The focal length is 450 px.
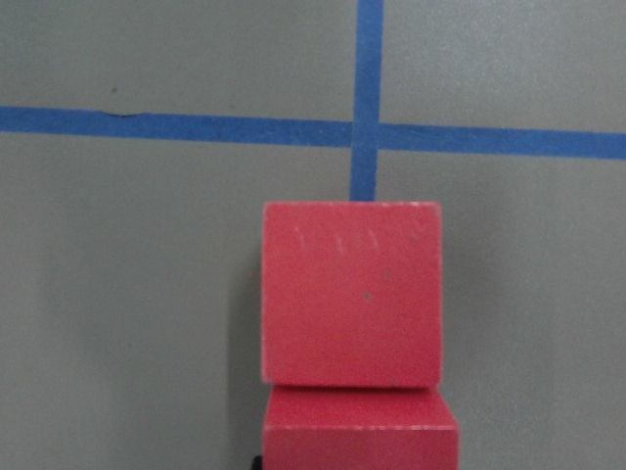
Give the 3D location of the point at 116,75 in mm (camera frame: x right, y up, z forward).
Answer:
(-77, 62, 177)

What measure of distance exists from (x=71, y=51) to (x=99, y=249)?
3.11 inches

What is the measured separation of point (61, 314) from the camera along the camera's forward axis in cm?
17.8

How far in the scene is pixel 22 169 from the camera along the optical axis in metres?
0.179

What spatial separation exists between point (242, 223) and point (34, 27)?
0.114m

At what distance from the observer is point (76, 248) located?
17.8cm

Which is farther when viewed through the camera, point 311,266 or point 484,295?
point 484,295

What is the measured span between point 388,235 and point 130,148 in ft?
0.366

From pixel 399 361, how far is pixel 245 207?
0.278 feet

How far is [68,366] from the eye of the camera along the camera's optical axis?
0.178 m

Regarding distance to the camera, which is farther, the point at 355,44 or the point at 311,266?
the point at 355,44

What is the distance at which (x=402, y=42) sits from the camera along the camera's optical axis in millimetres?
173

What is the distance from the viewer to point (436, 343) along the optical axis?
124 millimetres

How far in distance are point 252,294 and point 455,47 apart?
4.82 inches

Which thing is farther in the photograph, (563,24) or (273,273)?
(563,24)

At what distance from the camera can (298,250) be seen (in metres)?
0.126

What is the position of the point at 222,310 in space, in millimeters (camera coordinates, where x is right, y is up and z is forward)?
(-35, -30, 176)

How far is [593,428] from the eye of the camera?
0.171m

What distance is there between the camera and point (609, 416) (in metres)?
0.170

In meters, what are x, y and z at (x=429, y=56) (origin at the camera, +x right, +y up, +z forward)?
(0.045, 0.068, 0.173)

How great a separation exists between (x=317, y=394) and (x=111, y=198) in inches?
4.37
